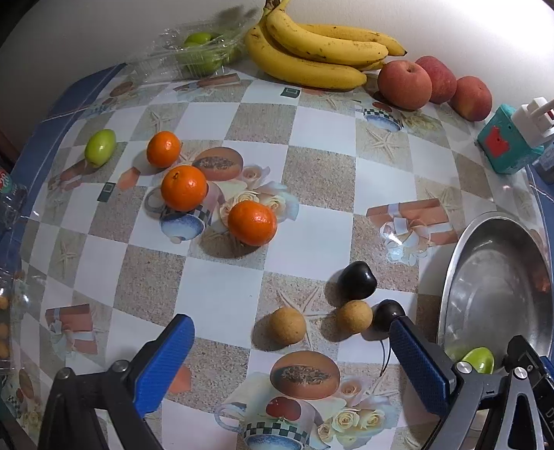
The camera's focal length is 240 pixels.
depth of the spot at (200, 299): 6.7 inches.
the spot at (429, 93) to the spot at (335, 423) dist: 14.4 inches.
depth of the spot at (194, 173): 7.1 inches.
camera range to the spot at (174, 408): 5.2 inches.
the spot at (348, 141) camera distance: 8.8 inches.
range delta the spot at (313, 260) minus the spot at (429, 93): -1.4 inches.
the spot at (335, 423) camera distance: 5.1 inches.
